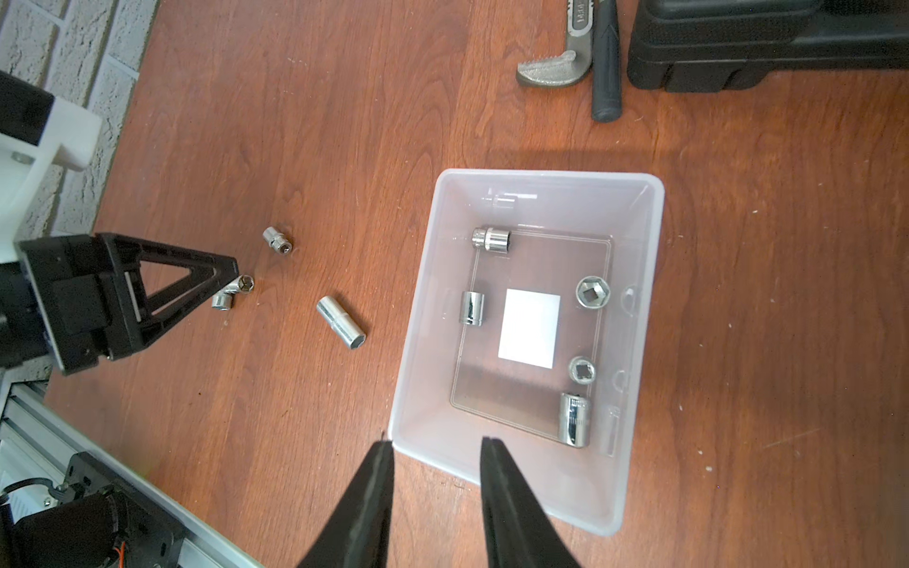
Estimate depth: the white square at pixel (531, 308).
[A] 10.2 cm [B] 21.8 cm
[B]
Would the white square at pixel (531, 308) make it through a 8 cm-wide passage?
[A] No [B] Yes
[B]
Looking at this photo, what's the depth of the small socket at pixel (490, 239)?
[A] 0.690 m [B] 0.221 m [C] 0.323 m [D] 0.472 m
[B]
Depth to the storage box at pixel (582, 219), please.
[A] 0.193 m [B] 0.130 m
[A]
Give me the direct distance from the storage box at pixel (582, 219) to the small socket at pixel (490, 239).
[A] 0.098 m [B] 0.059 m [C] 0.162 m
[B]
